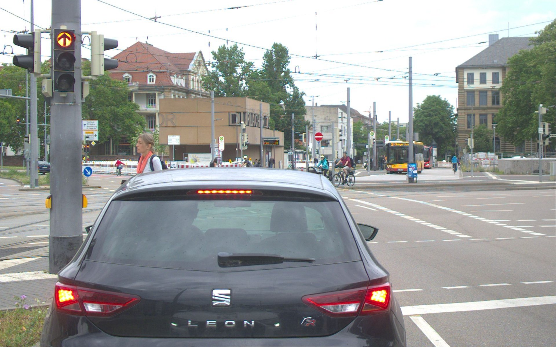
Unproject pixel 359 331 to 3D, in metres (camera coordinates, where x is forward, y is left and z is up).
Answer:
(4.34, -0.37, -0.70)

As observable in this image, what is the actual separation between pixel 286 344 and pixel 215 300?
35 cm

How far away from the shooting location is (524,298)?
11.4 meters

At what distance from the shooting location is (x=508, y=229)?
22778 millimetres

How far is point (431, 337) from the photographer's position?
861cm

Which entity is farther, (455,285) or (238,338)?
(455,285)

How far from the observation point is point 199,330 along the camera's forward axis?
420 centimetres

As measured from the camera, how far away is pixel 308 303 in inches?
161

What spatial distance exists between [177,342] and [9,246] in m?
14.8

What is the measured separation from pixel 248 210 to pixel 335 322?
74 centimetres

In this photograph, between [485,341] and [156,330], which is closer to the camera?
[156,330]

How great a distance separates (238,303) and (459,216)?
23.4 m

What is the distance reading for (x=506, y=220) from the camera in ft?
84.7

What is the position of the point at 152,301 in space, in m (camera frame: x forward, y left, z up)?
(4.20, 0.52, -0.55)

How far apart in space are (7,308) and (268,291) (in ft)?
21.3

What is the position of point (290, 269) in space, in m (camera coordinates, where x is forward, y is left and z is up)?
(4.30, -0.06, -0.43)

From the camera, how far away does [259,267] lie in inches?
170

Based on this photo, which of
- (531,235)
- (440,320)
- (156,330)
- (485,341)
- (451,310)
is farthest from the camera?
(531,235)

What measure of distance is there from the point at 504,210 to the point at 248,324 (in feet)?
85.3

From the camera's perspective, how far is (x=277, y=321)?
164 inches

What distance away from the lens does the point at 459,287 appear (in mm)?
12095

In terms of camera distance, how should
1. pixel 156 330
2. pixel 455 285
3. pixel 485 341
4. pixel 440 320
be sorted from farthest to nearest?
pixel 455 285, pixel 440 320, pixel 485 341, pixel 156 330
